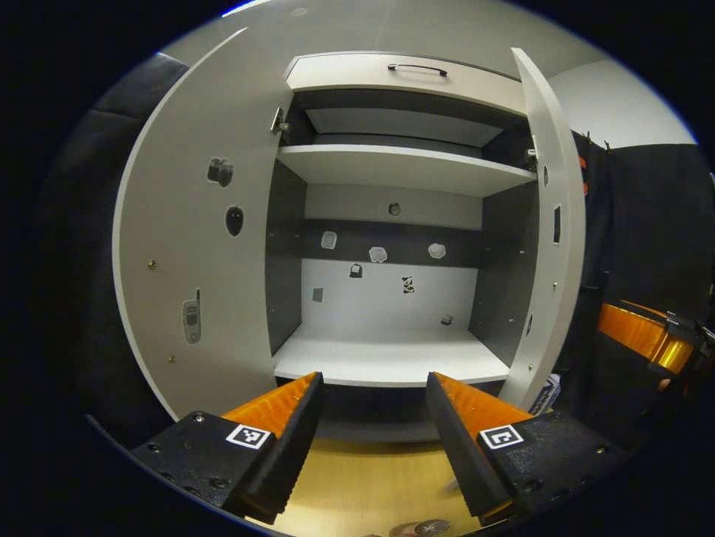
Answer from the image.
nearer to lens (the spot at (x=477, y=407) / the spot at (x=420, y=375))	The spot at (x=477, y=407)
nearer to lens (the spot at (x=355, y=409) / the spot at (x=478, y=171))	The spot at (x=478, y=171)
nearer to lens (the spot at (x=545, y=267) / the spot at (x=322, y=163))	The spot at (x=545, y=267)
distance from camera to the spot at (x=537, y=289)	302 millimetres
